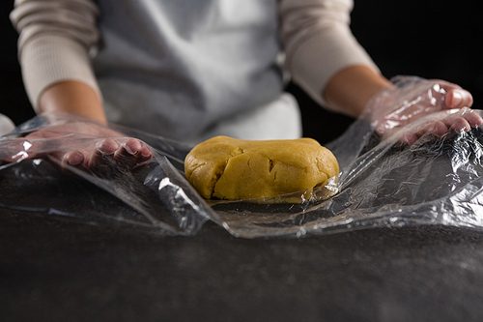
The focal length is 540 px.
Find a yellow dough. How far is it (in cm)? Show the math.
Location: (258, 167)
Opposite edges: (184, 169), (337, 163)
Size in pixels = √((337 − 184)² + (169 − 163)²) = 153 px
Real size ≈ 13.5 cm
Depth = focal length × real size ÷ size in pixels = 540 × 13.5 ÷ 153 = 47.6 cm
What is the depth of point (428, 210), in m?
0.432
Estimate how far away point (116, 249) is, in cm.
40.1
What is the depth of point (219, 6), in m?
0.699
